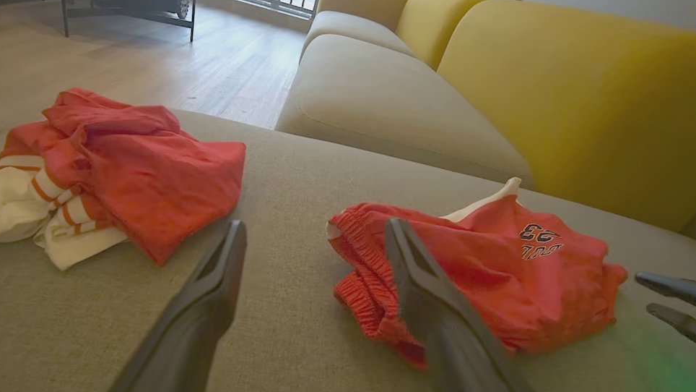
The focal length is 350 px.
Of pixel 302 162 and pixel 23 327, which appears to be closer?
pixel 23 327

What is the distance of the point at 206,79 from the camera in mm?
1701

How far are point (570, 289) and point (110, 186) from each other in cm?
35.4

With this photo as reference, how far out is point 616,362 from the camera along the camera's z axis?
0.297 metres

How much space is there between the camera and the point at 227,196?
0.284 metres

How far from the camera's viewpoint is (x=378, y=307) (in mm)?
231

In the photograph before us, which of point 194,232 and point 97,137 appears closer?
point 97,137

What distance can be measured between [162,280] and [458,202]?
34.1 cm

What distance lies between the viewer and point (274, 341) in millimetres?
223

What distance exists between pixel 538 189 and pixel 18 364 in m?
0.928

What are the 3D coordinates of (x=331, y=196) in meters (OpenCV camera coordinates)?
(-0.018, 0.000, 0.375)

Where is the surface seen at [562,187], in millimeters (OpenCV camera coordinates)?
(463, -18, 801)

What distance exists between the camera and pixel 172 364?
63 mm

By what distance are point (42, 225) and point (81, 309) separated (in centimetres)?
7.6

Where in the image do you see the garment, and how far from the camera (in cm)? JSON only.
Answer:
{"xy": [502, 264], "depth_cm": 29.8}

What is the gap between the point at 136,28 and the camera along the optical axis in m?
2.104

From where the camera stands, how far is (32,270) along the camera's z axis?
0.210 meters
